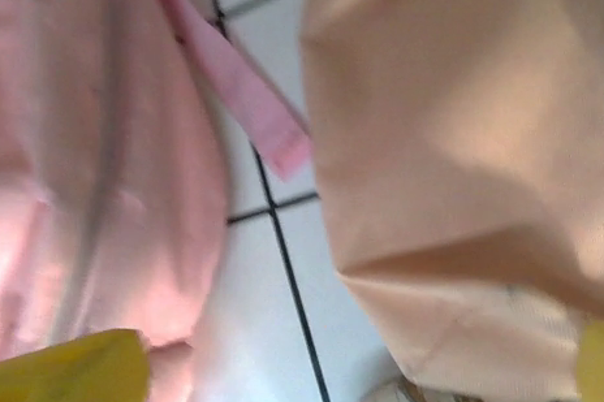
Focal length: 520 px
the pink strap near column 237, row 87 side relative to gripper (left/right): left
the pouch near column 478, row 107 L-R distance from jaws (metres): right: 0.04
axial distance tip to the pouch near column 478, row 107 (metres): 0.11
